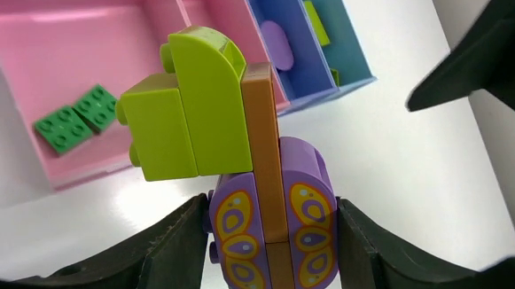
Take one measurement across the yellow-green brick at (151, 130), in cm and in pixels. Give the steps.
True size ≈ 1.9 cm
Edges: (132, 135), (186, 122)
Size in the image = sqrt((186 - 132)^2 + (135 - 122)^2) = 56 px
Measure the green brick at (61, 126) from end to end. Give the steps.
True size ≈ 3.3 cm
Edges: (52, 112), (73, 146)
Size in the image = sqrt((73 - 52)^2 + (146 - 112)^2) = 40 px
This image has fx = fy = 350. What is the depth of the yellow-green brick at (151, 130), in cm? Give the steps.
Depth = focal length * true size / size in the image = 350 * 1.9 / 56 = 11.9 cm
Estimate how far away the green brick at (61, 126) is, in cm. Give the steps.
Depth = focal length * true size / size in the image = 350 * 3.3 / 40 = 28.9 cm
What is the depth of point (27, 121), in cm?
29.5
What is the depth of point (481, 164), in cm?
68.6
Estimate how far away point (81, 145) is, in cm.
31.5
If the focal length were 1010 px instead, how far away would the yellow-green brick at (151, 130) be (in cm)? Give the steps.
Depth = focal length * true size / size in the image = 1010 * 1.9 / 56 = 34.3 cm
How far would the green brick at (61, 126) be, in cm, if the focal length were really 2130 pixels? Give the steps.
Depth = focal length * true size / size in the image = 2130 * 3.3 / 40 = 175.7 cm
